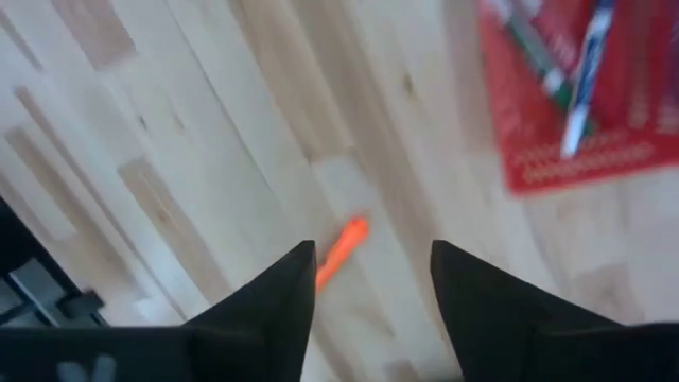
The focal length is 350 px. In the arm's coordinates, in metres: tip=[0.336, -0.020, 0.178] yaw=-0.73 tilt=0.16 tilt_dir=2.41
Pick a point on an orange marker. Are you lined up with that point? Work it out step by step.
Orange marker: at (354, 232)
Spot straight below the gripper: (391, 136)
Gap right in the picture ≈ -0.027 m
Gap up in the picture ≈ -0.085 m
Picture right, in the arm's axes = (cos(yaw), sin(yaw)) = (cos(-0.73), sin(-0.73)) = (0.745, -0.667)
Picture up, in the arm's axes = (-sin(yaw), cos(yaw)) = (0.667, 0.745)
Move = gap right × picture right + gap up × picture up = -0.027 × (0.745, -0.667) + (-0.085) × (0.667, 0.745) = (-0.077, -0.045) m
Goal = tip + move = (0.336, -0.020) + (-0.077, -0.045) = (0.259, -0.065) m
Length of the move = √((-0.077)² + (-0.045)²) = 0.089 m
Lined up (within 0.02 m)? 0.089 ≥ 0.02, so no
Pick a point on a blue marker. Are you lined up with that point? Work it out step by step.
Blue marker: at (602, 20)
Spot straight below the gripper: (391, 136)
Gap right in the picture ≈ 0.131 m
Gap up in the picture ≈ 0.083 m
Picture right, in the arm's axes = (cos(yaw), sin(yaw)) = (cos(-0.73), sin(-0.73)) = (0.745, -0.667)
Picture up, in the arm's axes = (-sin(yaw), cos(yaw)) = (0.667, 0.745)
Move = gap right × picture right + gap up × picture up = 0.131 × (0.745, -0.667) + 0.083 × (0.667, 0.745) = (0.153, -0.026) m
Goal = tip + move = (0.336, -0.020) + (0.153, -0.026) = (0.489, -0.046) m
Length of the move = √(0.153² + (-0.026)²) = 0.155 m
Lined up (within 0.02 m)? 0.155 ≥ 0.02, so no
